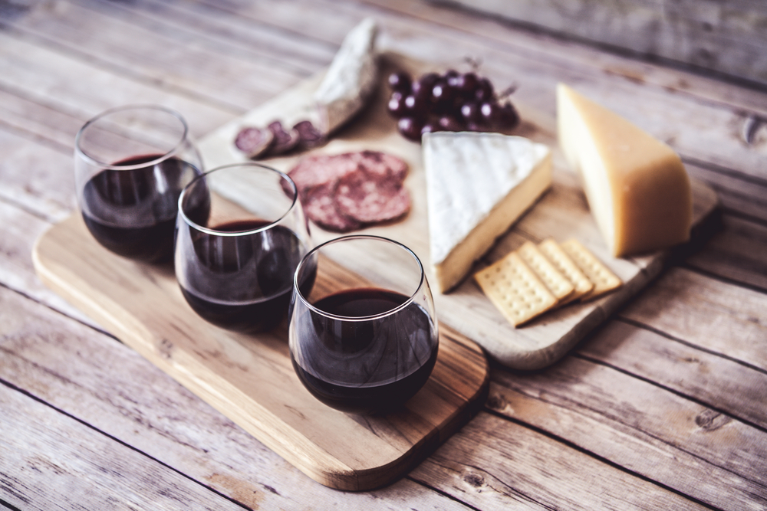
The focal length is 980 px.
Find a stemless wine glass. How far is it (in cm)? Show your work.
Pixel: (363, 327)
Edge pixels: (360, 413), (367, 237)
Apparent span = √((367 − 360)² + (413 − 237)²) = 176 px
Actual span ≈ 10.7 cm
Depth = focal length × actual span ÷ apparent span = 980 × 10.7 ÷ 176 = 59.6 cm
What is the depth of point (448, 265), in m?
0.72
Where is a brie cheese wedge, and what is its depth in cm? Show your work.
Pixel: (478, 194)
Edge pixels: (436, 282), (510, 136)
Apparent span = √((510 − 436)² + (282 − 136)²) = 164 px
Actual span ≈ 12.9 cm
Depth = focal length × actual span ÷ apparent span = 980 × 12.9 ÷ 164 = 77.1 cm
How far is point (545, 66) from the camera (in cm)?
100.2
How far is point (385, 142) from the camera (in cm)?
86.5
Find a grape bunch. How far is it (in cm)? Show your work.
Pixel: (448, 104)
Edge pixels: (390, 99), (515, 110)
Apparent span = √((515 − 390)² + (110 − 99)²) = 125 px
Actual span ≈ 11.1 cm
Depth = focal length × actual span ÷ apparent span = 980 × 11.1 ÷ 125 = 87.0 cm
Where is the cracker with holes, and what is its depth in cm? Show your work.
Pixel: (515, 289)
Edge pixels: (486, 267), (544, 311)
Apparent span = √((544 − 486)² + (311 − 267)²) = 73 px
Actual span ≈ 5.3 cm
Depth = focal length × actual span ÷ apparent span = 980 × 5.3 ÷ 73 = 71.2 cm
